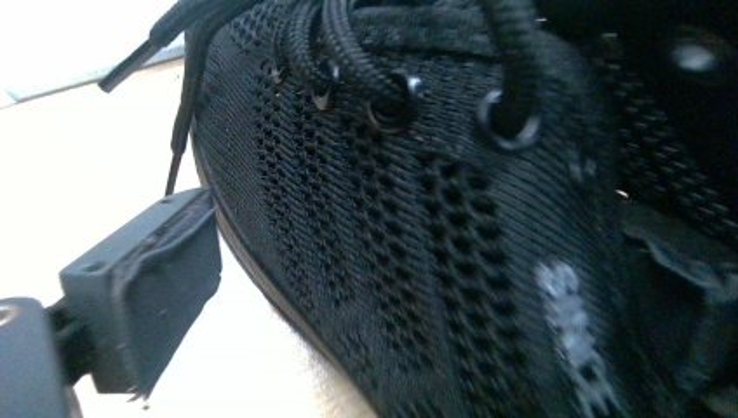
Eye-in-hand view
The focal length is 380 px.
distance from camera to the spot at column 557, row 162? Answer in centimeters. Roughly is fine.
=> 6
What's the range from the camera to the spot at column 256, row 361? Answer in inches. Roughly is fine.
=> 5
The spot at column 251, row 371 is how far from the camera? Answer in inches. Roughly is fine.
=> 5
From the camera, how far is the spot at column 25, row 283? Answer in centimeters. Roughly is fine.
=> 13
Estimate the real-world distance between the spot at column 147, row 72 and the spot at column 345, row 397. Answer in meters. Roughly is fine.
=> 0.16
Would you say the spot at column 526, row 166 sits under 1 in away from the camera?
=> No
